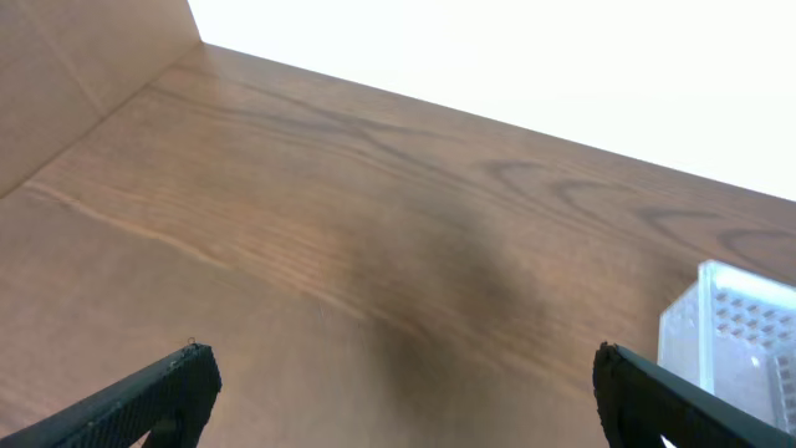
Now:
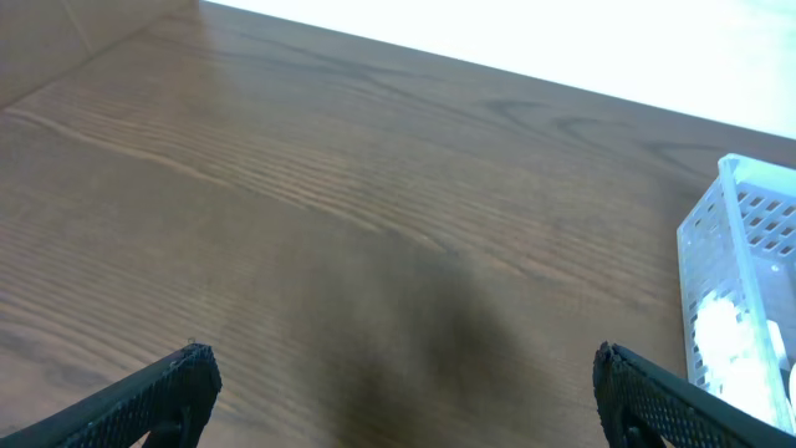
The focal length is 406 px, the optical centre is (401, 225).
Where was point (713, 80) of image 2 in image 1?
[713, 146]
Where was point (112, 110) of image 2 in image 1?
[121, 181]
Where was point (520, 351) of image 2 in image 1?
out of view
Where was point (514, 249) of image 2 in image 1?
[496, 339]
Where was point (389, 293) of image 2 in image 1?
[375, 389]
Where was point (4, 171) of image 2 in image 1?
[25, 254]
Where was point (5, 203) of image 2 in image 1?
[28, 290]
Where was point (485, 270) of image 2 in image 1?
[467, 364]
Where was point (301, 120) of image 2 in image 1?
[299, 190]
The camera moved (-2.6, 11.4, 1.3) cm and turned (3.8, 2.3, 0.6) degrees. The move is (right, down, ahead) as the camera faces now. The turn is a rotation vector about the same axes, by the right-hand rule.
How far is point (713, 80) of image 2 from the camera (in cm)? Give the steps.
In image 1: (713, 146)
Lens distortion: small
Corrected for the turn = (713, 146) rotated by (-3.8, -2.3, -0.6) degrees = (684, 172)
Disparity in y = 172 - 80 = 92 px
Pixels from centre = 172 - 225 = -53 px
Depth = (focal length · move down - pixels from centre · move ahead) / disparity = (406 · 11.4 - (-53) · 1.3) / 92 = (4628.4 - (-68.9)) / 92 = 4697.3 / 92 = 51.1 cm
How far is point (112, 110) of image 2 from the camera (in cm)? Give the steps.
In image 1: (121, 181)
Lens distortion: small
Corrected for the turn = (121, 181) rotated by (-3.8, -2.3, -0.6) degrees = (97, 210)
Disparity in y = 210 - 110 = 100 px
Pixels from centre = 210 - 225 = -15 px
Depth = (focal length · move down - pixels from centre · move ahead) / disparity = (406 · 11.4 - (-15) · 1.3) / 100 = (4628.4 - (-19.5)) / 100 = 4647.9 / 100 = 46.5 cm
